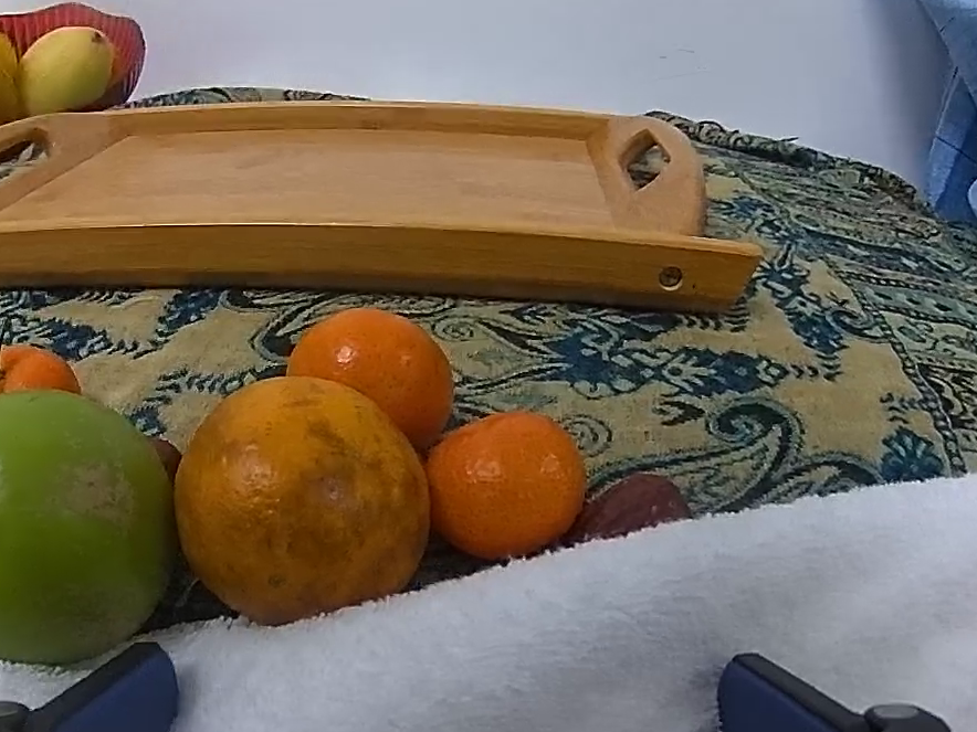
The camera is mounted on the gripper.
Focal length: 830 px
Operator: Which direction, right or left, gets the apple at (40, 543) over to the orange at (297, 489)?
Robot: Right
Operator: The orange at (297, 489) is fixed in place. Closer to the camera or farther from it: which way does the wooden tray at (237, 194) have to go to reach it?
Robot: Closer
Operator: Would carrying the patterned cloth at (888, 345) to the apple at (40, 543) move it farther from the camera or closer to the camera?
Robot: Closer
